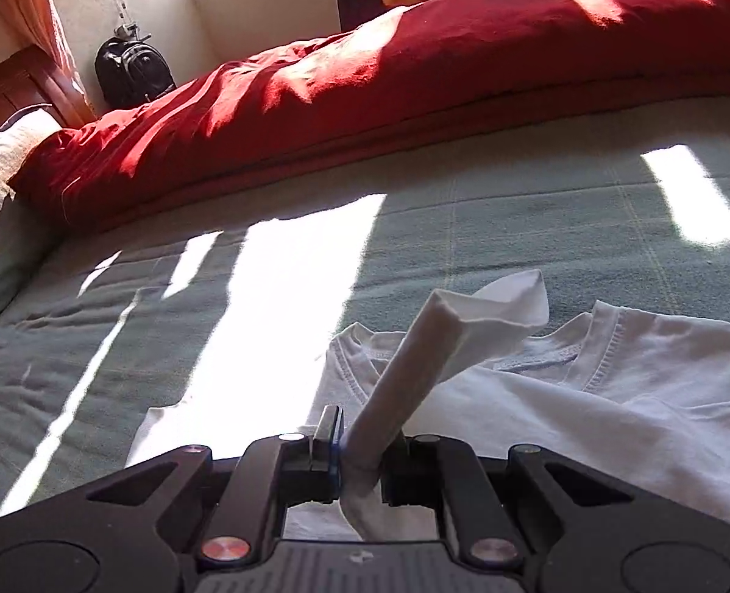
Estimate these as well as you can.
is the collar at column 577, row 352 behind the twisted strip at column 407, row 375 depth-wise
Yes
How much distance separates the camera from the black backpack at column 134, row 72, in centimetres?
139.6 centimetres
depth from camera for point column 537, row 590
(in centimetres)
4.8 centimetres
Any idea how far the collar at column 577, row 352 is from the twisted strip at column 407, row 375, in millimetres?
196 millimetres
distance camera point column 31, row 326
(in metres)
0.626 metres
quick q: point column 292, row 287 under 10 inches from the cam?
No
